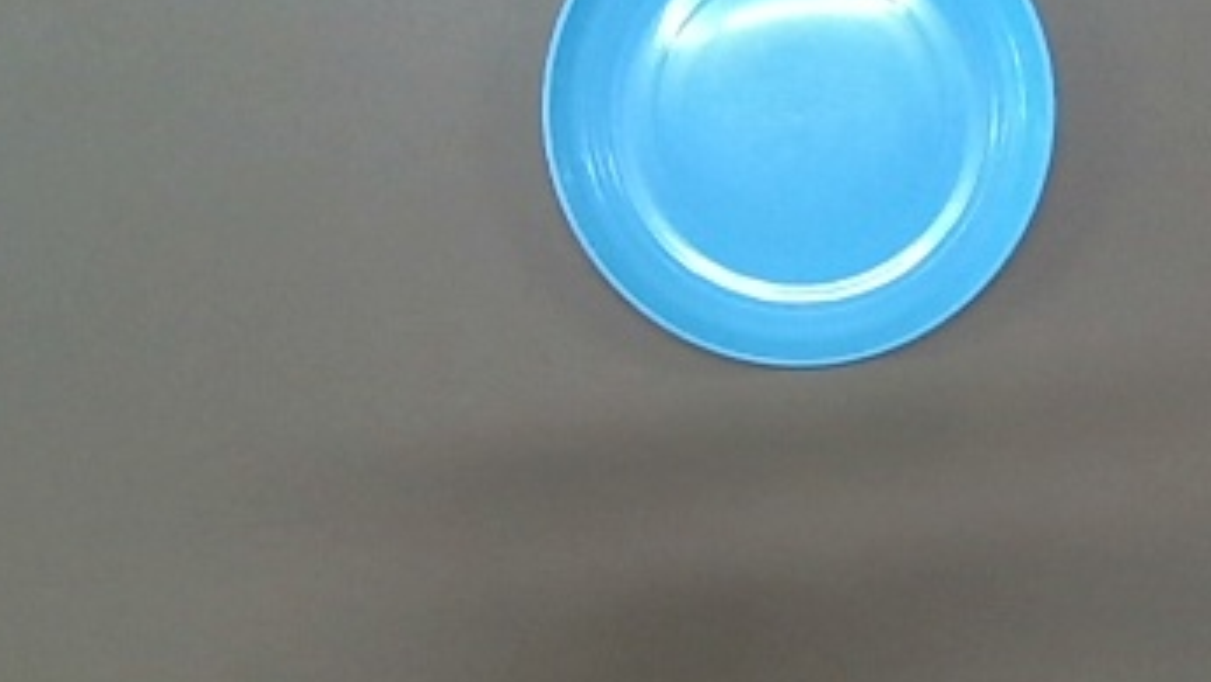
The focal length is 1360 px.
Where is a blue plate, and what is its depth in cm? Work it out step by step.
Position in the image: (796, 85)
Edge pixels: (544, 108), (1051, 108)
Apparent span = 1051 - 544 = 507 px
Physical span ≈ 19.6 cm
Depth = focal length · physical span / apparent span = 1360 · 19.6 / 507 = 52.6 cm
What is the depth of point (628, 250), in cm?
53.6
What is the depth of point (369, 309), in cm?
55.5
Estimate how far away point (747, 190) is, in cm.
54.4
